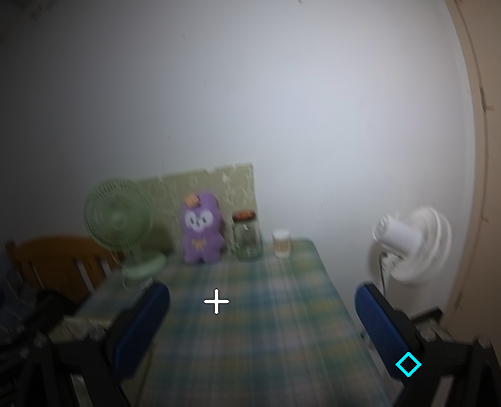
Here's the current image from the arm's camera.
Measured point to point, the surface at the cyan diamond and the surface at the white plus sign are 20.5 inches apart.
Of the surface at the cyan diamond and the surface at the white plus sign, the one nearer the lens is the surface at the cyan diamond.
